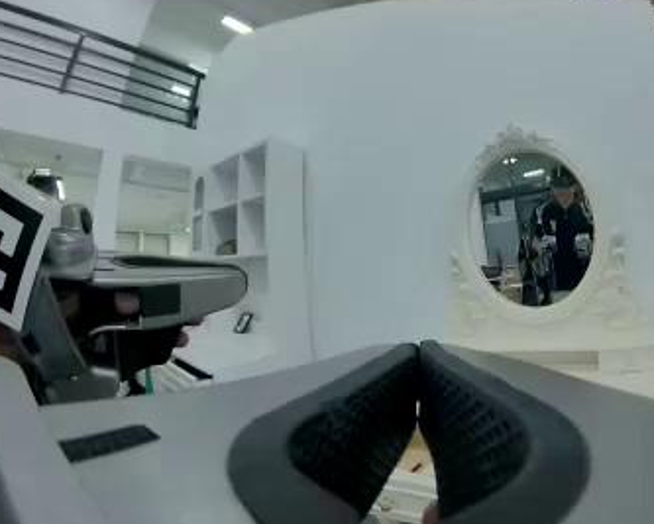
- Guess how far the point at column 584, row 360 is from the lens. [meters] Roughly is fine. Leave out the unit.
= 0.71
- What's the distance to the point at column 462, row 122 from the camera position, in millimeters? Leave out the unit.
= 1028
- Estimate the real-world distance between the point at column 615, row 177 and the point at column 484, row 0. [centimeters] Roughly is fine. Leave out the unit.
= 101
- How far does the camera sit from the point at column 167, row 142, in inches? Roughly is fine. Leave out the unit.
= 129
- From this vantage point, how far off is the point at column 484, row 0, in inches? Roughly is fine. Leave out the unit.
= 35
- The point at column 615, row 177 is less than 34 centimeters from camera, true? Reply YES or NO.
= NO.
